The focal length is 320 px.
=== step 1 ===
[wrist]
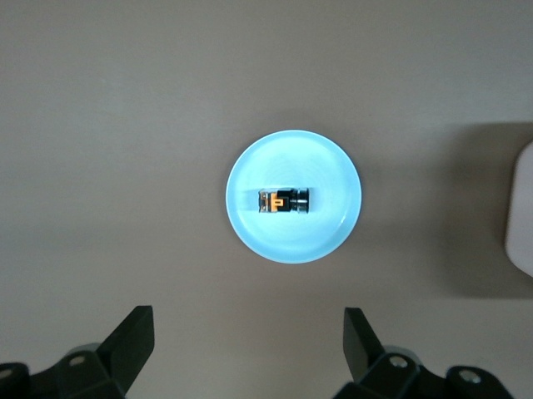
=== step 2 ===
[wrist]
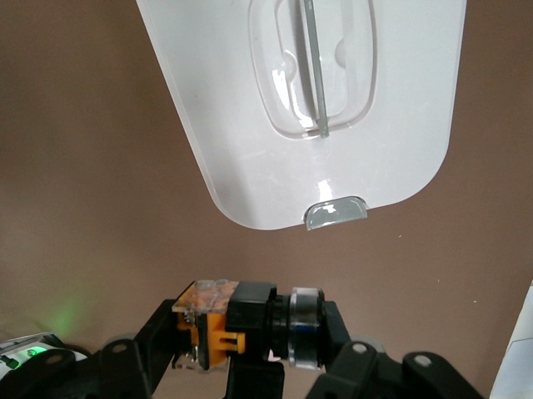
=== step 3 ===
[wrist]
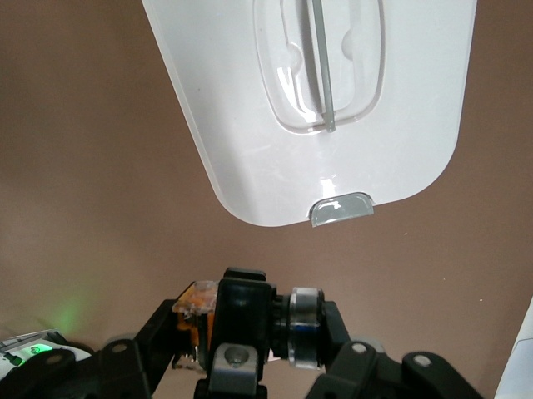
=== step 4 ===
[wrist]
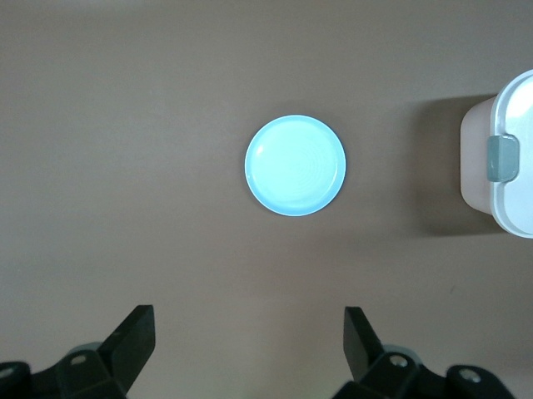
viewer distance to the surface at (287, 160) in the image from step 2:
29.8 cm
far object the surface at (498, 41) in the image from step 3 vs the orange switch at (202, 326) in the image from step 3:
the surface at (498, 41) in the image from step 3
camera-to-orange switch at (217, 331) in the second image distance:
13.0 cm
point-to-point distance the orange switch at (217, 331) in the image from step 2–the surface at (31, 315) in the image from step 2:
66.1 cm
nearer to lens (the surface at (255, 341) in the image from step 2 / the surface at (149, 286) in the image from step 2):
the surface at (255, 341) in the image from step 2
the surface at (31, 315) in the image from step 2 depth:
60.6 cm
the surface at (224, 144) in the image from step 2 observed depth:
28.6 cm
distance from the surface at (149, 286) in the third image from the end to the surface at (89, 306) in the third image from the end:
12.9 cm
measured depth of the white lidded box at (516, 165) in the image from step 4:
44.5 cm
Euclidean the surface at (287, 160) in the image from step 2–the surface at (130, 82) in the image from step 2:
23.7 cm
